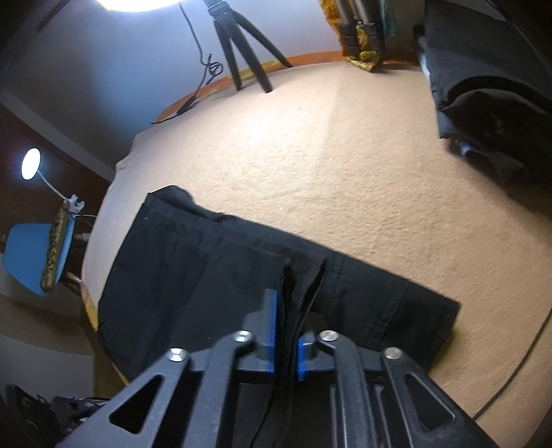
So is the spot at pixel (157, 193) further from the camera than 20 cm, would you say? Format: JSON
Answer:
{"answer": true}
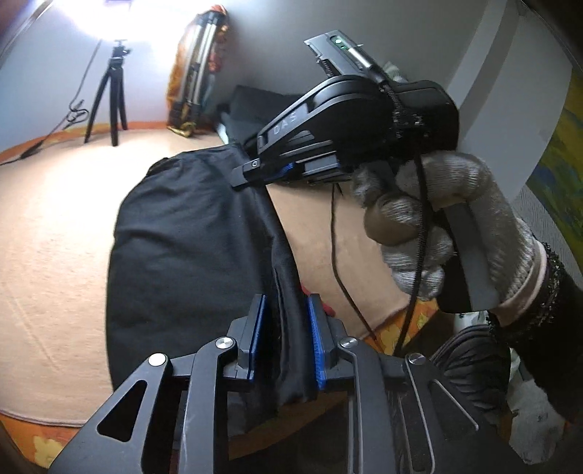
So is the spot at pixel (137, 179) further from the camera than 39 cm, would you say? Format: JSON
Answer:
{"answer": false}
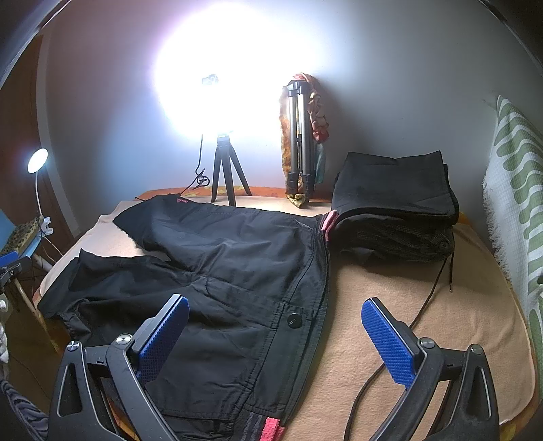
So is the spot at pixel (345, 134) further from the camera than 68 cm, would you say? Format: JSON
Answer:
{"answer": false}
